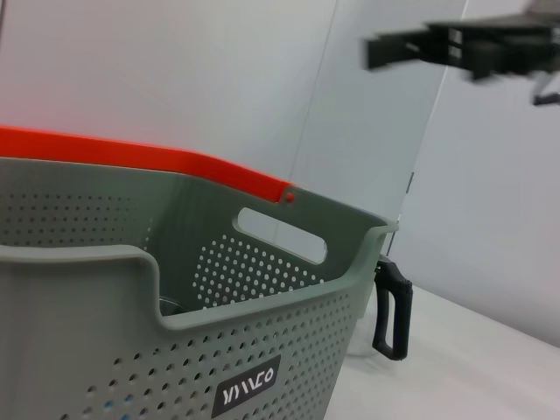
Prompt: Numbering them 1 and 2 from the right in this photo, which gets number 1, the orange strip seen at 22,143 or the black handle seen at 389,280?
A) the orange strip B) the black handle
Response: B

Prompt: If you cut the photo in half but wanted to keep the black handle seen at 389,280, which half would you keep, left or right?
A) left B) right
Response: B

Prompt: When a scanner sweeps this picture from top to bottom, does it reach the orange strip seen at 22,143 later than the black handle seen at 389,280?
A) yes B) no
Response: B

